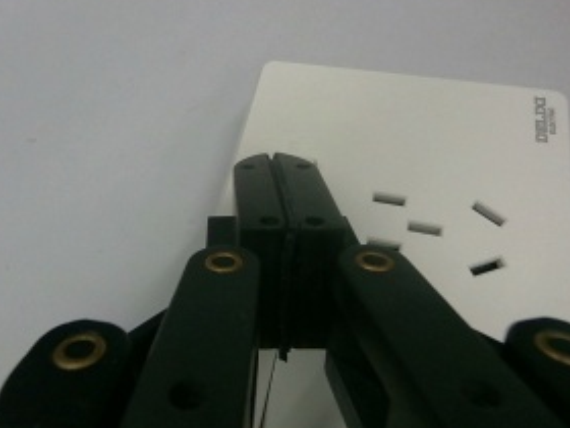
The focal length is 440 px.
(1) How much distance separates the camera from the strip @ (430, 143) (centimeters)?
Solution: 12.5 cm
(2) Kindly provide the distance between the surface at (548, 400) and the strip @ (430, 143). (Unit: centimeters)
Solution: 7.9 cm
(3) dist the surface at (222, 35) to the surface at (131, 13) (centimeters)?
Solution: 4.6 cm
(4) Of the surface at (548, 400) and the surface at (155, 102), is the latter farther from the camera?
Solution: yes
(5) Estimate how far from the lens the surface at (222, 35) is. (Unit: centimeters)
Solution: 18.0 cm
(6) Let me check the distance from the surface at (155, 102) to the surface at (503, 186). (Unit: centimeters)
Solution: 12.0 cm
